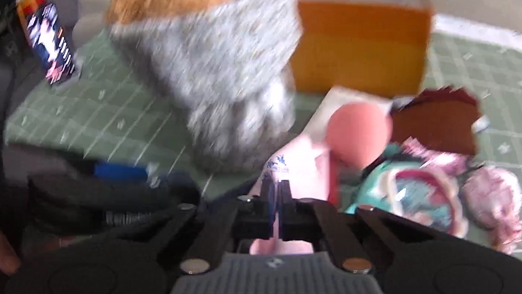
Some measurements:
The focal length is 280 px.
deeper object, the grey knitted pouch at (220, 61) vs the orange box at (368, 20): The orange box.
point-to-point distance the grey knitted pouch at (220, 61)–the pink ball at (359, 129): 0.116m.
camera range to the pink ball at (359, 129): 0.206m.
